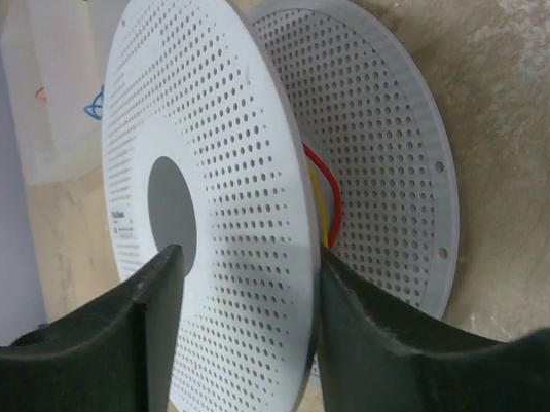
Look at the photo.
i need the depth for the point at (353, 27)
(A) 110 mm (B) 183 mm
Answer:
B
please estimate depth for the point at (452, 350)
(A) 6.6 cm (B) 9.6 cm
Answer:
A
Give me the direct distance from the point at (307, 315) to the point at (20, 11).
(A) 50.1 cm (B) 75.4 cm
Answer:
A
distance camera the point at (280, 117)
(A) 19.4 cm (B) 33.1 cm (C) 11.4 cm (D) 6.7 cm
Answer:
C
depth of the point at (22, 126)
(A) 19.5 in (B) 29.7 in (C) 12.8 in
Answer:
A
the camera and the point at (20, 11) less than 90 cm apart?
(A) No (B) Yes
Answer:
B
